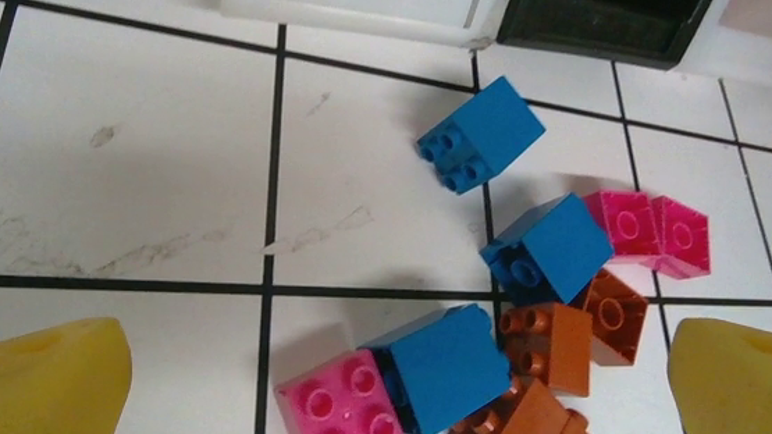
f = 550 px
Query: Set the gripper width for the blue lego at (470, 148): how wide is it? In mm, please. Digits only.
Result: 31
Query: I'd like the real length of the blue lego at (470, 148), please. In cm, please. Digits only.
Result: 4.9
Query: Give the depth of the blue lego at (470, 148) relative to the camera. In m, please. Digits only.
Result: 0.226
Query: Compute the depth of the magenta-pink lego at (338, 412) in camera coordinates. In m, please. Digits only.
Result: 0.178
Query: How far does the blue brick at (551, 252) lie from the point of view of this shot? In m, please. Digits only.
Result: 0.221
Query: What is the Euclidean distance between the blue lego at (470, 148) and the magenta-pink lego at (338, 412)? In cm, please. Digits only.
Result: 11.0
